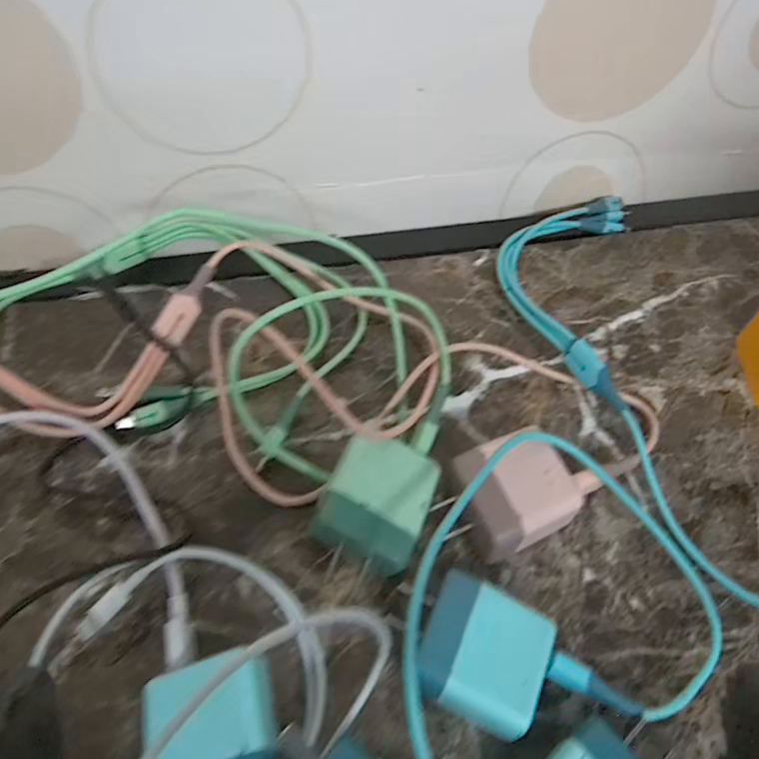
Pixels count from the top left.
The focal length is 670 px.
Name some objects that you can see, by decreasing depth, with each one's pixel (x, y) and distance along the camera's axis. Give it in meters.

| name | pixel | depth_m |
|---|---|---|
| pink cube charger | [531, 494] | 0.285 |
| teal cube charger | [376, 504] | 0.274 |
| white cable | [178, 631] | 0.266 |
| teal cube charger | [486, 656] | 0.249 |

